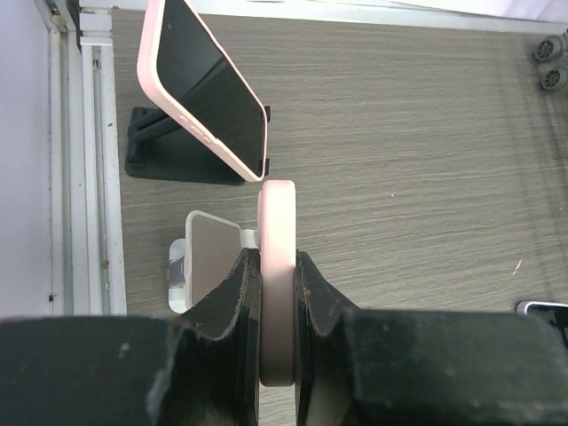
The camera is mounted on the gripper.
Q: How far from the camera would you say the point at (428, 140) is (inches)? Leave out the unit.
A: 16.5
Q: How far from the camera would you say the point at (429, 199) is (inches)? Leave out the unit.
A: 15.7
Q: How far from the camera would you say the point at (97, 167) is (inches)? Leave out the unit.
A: 13.2
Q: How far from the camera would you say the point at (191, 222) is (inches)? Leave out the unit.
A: 8.3
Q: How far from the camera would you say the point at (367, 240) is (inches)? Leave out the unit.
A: 14.5
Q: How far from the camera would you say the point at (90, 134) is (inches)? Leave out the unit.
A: 13.6
